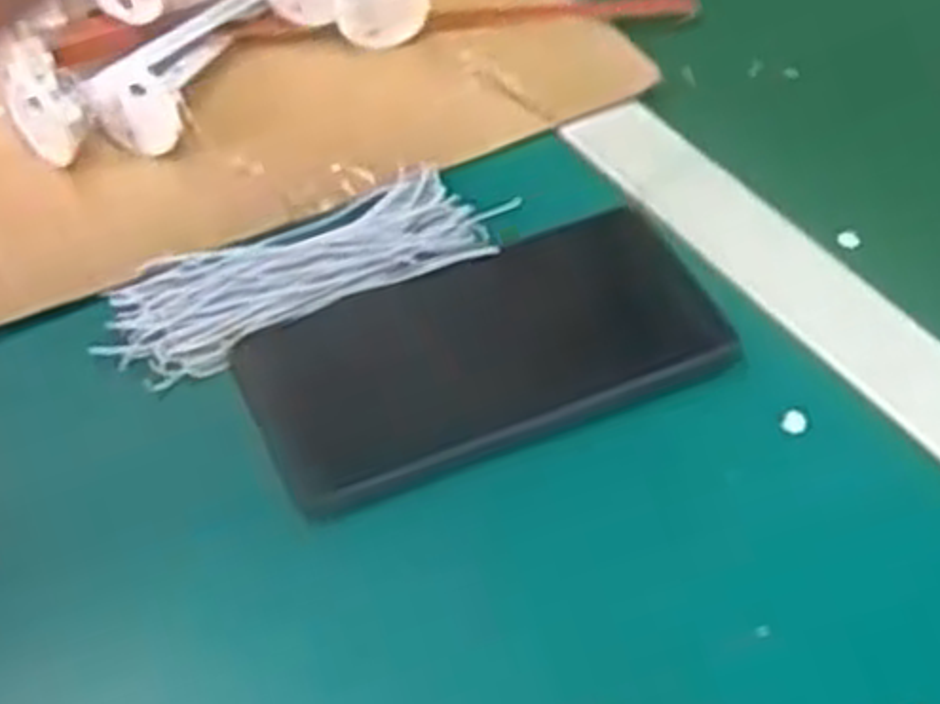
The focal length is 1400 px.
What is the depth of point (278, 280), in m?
0.514
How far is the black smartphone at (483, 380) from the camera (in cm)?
48.9
